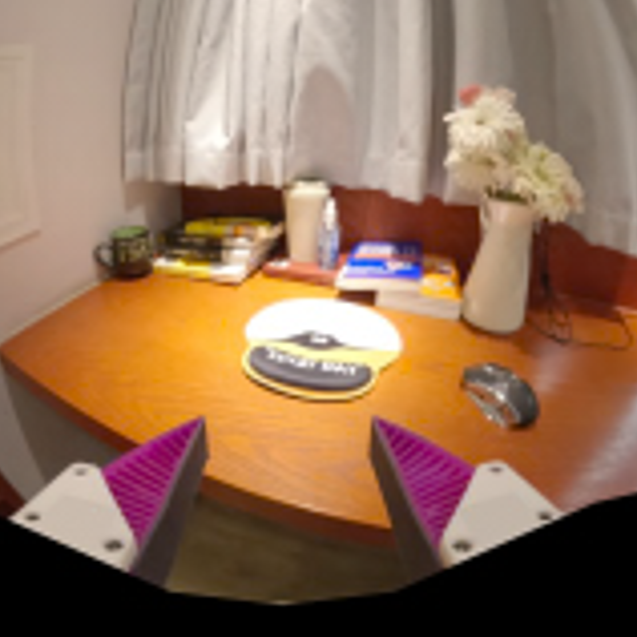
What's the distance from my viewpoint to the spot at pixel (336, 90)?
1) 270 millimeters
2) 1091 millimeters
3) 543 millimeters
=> 3
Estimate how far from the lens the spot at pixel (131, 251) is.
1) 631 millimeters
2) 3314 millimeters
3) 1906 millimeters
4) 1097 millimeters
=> 1
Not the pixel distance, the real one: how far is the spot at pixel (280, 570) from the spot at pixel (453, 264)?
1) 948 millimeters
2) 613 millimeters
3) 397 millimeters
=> 1
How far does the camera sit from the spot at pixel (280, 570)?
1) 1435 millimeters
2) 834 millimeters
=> 2
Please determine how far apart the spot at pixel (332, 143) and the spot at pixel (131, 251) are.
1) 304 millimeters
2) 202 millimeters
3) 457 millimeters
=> 3
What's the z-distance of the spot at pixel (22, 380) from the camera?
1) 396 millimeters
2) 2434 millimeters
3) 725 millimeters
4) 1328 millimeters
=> 1
